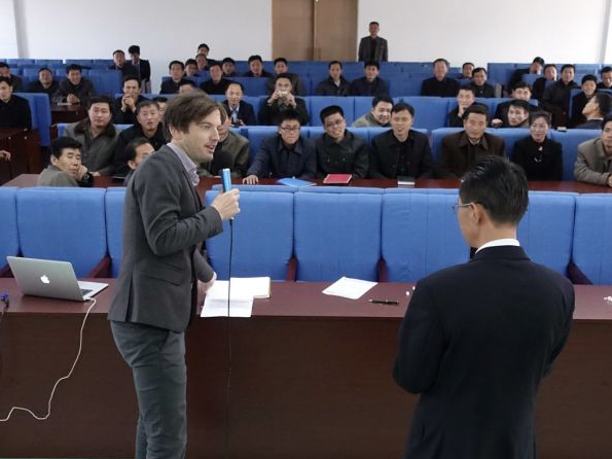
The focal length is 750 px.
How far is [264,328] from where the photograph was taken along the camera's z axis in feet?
9.19

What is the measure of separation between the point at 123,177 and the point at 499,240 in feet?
13.4

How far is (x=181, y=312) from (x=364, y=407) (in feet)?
3.58

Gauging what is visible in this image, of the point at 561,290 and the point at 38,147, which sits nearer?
the point at 561,290

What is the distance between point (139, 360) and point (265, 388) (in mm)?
896

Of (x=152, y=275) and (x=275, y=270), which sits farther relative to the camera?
(x=275, y=270)

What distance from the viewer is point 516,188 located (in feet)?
4.97

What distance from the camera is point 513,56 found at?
543 inches

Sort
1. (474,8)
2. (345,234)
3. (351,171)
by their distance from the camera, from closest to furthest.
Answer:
1. (345,234)
2. (351,171)
3. (474,8)

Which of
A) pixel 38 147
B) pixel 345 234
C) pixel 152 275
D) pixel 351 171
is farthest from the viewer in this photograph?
pixel 38 147

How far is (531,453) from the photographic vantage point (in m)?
1.64

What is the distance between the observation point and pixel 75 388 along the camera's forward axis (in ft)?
9.51

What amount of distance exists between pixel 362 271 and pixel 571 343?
1.18 meters

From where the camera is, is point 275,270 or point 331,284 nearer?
point 331,284

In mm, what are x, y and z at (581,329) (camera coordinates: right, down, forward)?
(1021, 372, 2777)

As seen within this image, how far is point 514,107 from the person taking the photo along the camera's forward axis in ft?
21.0

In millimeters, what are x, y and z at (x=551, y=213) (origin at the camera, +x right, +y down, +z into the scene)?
(1179, -76, 3610)

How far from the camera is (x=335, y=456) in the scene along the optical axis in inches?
117

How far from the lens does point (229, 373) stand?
2852 millimetres

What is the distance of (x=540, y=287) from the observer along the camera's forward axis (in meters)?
1.49

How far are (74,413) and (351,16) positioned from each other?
464 inches

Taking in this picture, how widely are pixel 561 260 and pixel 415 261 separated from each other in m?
0.72

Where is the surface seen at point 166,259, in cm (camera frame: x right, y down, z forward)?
(-38, 8, 207)
